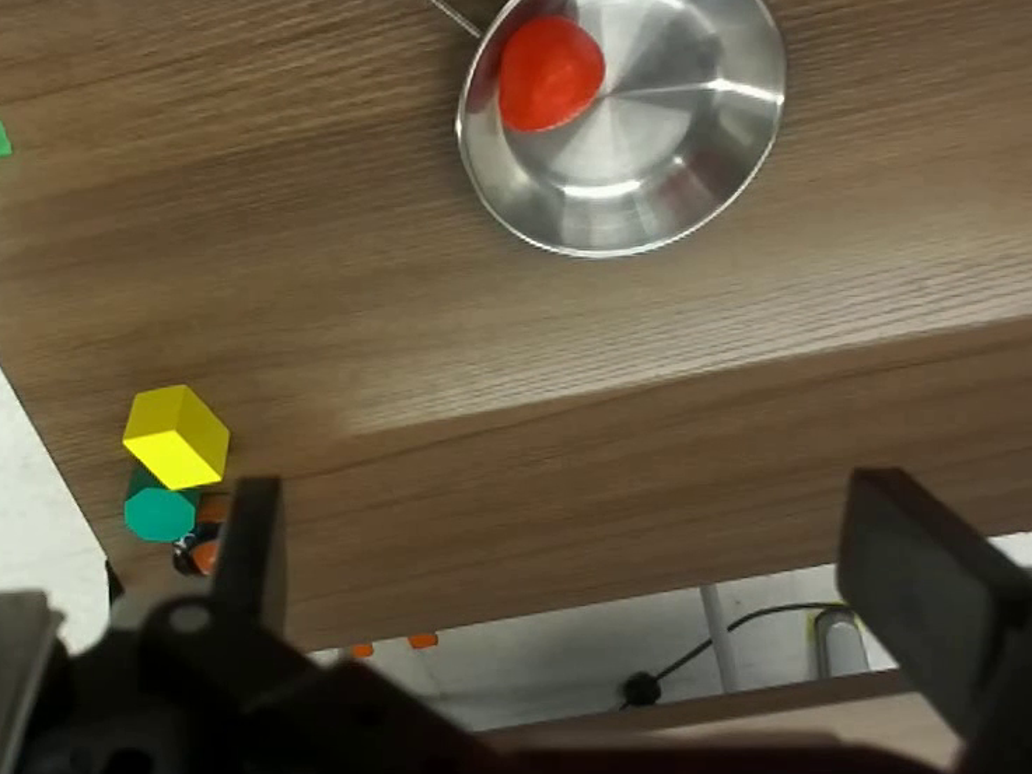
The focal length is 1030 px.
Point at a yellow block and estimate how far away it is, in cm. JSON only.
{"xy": [175, 437], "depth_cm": 51.0}
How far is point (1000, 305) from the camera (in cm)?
50.7
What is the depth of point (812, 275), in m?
0.497
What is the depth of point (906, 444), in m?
0.558
